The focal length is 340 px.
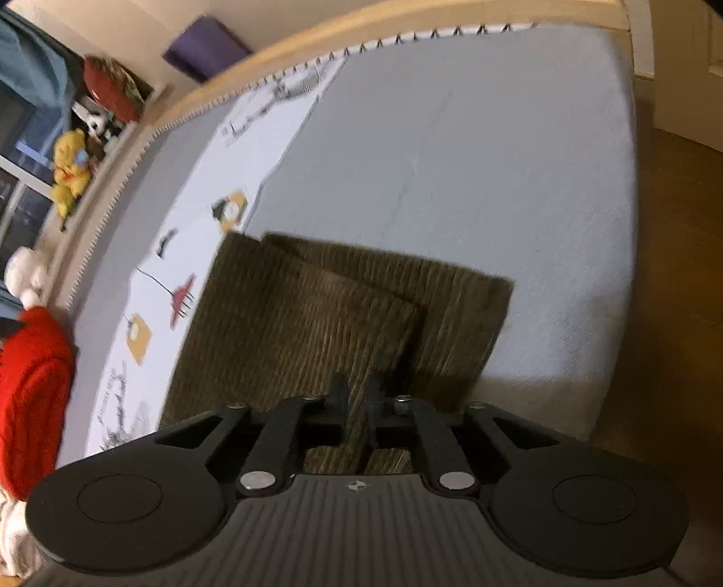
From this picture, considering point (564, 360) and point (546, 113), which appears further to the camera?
point (546, 113)

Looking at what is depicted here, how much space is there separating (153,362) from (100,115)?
1.303 meters

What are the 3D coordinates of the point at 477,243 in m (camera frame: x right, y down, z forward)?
(0.075, -0.038, 0.205)

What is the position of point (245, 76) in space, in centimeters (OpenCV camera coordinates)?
(-23.9, -47.1, 56.3)

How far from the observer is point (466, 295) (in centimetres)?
18.9

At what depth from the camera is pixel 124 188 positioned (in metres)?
1.029

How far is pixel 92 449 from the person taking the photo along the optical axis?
473mm

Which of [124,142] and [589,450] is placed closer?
[589,450]

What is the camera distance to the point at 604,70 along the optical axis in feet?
0.600

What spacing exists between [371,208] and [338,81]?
0.804 ft

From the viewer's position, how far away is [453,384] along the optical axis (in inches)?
6.96

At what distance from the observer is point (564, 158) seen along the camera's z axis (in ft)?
0.614

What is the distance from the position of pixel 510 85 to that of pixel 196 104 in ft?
2.888

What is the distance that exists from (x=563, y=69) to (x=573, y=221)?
0.551ft

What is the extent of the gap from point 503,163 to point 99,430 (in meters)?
0.734

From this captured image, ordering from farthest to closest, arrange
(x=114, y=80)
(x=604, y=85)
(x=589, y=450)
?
(x=114, y=80), (x=604, y=85), (x=589, y=450)

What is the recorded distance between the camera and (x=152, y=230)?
58.8 cm

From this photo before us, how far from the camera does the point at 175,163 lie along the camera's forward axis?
2.220 ft

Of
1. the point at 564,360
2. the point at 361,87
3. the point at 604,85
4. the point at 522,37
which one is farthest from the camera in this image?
the point at 361,87

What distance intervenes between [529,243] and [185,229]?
0.476 metres

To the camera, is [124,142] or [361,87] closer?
[361,87]

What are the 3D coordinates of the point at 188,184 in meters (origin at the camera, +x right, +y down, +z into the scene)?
(-0.317, -0.219, 0.545)

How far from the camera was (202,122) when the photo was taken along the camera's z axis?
702mm
